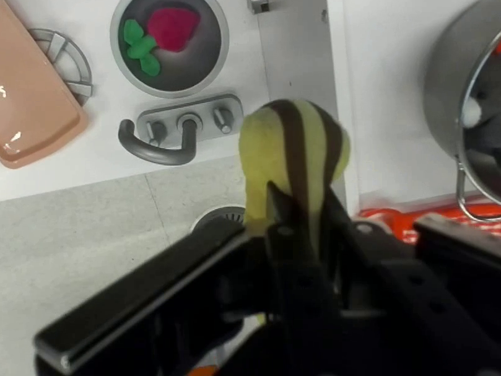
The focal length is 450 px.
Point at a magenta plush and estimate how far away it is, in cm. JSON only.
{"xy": [173, 28], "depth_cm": 64.5}
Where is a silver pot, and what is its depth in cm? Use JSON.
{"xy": [449, 84], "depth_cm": 23.4}
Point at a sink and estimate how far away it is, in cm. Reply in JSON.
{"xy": [202, 65], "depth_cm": 65.9}
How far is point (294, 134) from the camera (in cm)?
15.9
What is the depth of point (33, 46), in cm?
60.7
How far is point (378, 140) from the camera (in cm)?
28.7
